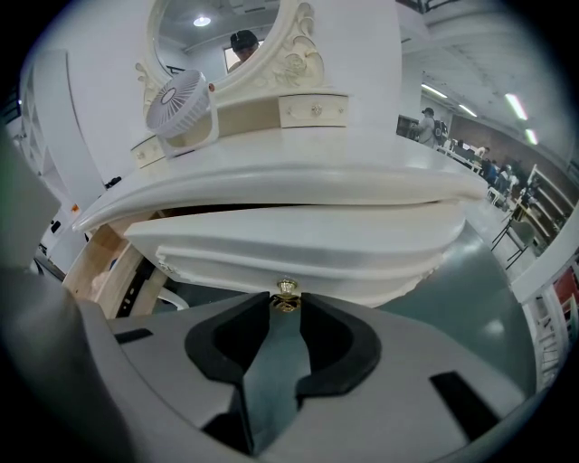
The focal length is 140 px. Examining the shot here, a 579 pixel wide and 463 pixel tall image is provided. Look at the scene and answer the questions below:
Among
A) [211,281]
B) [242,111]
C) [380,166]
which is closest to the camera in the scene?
[380,166]

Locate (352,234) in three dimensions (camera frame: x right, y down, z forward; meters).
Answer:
(0.046, 0.004, 0.092)

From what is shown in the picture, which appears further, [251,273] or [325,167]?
[251,273]

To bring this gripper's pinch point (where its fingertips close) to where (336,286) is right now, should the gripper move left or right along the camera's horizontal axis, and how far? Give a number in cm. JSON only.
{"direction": "right", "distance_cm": 4.8}

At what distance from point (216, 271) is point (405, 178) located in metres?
0.184

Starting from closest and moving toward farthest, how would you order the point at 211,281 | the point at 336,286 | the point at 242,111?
the point at 336,286 < the point at 211,281 < the point at 242,111

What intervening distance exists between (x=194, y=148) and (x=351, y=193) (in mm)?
293

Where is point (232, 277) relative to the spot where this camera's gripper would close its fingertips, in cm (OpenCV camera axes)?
(-4.9, -0.4, 2.1)

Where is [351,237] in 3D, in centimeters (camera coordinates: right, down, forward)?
(4.4, 0.6, 9.1)

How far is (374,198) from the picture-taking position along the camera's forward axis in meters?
0.090

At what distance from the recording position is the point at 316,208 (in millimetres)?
96

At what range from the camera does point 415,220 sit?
0.094m

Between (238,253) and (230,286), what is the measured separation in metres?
0.056

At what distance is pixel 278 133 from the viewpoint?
0.229 m

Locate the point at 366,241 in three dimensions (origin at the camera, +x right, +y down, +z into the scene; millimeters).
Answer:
(55, 9, 88)

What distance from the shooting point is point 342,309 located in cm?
7.2

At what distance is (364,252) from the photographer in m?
0.087

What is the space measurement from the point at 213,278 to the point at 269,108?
1.275 ft

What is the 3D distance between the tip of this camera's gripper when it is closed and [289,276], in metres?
0.016

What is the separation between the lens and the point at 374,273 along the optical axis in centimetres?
9.5

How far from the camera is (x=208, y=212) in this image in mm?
118

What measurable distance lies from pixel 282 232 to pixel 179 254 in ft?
0.359

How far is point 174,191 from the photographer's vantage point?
10.0 cm

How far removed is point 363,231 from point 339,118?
0.338 metres

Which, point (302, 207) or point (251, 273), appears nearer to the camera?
point (302, 207)

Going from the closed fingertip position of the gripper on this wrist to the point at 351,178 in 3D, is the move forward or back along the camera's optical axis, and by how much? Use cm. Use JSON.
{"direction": "back", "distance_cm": 2.6}
